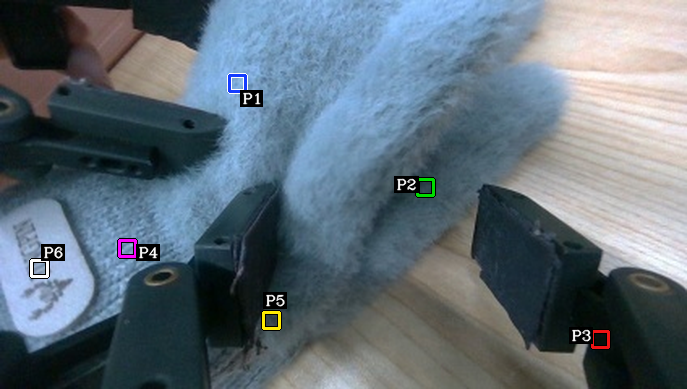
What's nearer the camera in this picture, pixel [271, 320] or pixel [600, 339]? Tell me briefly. Pixel [600, 339] is closest.
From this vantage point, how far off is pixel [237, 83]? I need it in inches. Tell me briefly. About 4.5 inches from the camera.
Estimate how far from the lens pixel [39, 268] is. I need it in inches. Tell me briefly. 4.2 inches, roughly.
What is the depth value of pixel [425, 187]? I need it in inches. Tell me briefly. Close to 4.2 inches.
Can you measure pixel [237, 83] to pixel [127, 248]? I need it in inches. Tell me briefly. approx 2.5 inches
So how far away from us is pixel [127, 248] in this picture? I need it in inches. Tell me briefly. About 4.4 inches from the camera.
